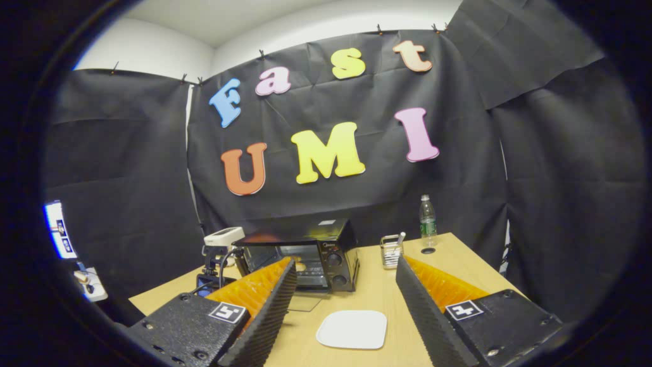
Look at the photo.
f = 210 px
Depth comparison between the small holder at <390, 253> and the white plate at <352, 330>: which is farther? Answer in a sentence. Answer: Between the small holder at <390, 253> and the white plate at <352, 330>, the object deeper in the scene is the small holder.
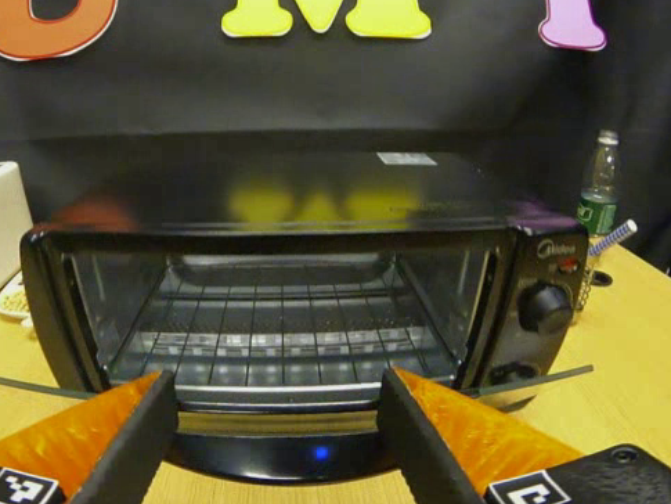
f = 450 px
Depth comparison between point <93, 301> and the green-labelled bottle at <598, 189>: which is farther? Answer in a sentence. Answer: Between point <93, 301> and the green-labelled bottle at <598, 189>, the object deeper in the scene is the green-labelled bottle at <598, 189>.
